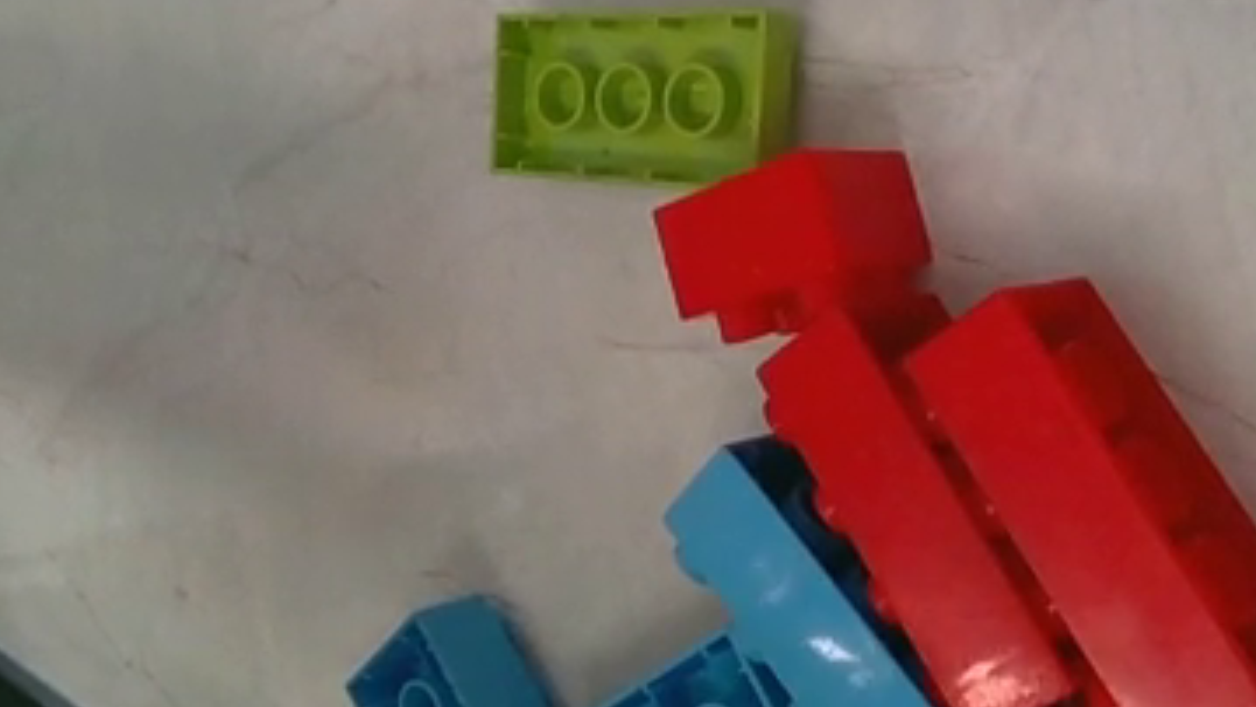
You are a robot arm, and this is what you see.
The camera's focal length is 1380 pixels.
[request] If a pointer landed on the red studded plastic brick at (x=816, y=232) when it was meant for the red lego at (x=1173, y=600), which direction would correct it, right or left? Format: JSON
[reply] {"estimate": "right"}
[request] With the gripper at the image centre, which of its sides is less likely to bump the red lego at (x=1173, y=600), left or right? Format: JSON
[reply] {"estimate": "left"}
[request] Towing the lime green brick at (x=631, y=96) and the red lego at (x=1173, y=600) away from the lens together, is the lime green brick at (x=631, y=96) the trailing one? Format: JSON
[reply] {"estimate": "no"}
